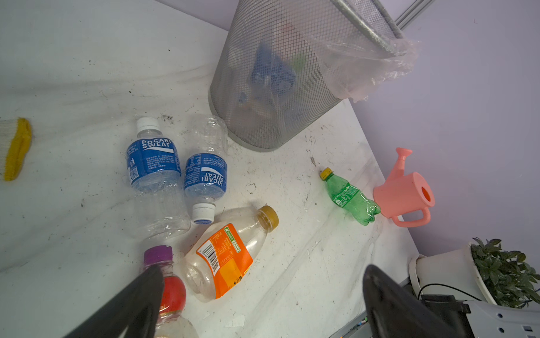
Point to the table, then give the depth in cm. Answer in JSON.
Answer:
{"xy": [65, 67], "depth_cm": 28.9}

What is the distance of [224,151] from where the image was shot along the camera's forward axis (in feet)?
1.233

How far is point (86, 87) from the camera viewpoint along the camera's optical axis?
0.970 ft

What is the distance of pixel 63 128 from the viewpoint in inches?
10.24

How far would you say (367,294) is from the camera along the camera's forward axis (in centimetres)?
9.6

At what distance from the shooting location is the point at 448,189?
0.640 m

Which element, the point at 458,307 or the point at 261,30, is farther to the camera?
the point at 458,307

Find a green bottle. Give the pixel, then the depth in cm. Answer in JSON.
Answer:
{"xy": [350, 198], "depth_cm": 48.0}

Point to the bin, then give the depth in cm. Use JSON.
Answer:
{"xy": [263, 91], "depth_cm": 31.4}

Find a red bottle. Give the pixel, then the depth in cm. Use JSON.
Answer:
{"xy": [171, 292], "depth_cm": 21.8}

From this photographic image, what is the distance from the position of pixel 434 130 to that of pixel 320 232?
0.544 metres

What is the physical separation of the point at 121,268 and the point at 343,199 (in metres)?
0.441

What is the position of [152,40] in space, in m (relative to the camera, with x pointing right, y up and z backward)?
(-0.243, 0.248, -0.398)

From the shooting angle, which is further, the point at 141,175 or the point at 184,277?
the point at 184,277

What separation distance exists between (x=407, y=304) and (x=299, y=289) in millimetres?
328

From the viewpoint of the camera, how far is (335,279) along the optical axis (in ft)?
1.360

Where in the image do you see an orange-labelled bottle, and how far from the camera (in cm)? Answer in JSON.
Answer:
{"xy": [226, 256], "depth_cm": 29.2}

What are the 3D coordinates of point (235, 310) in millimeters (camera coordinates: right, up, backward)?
(-51, -191, -292)

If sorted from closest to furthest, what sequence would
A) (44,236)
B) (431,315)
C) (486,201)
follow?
1. (431,315)
2. (44,236)
3. (486,201)

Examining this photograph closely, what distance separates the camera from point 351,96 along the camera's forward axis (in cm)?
28.7

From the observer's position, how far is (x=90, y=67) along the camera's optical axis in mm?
309

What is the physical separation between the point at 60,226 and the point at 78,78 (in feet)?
0.693

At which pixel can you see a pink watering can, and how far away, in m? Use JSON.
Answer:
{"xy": [406, 195], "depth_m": 0.551}
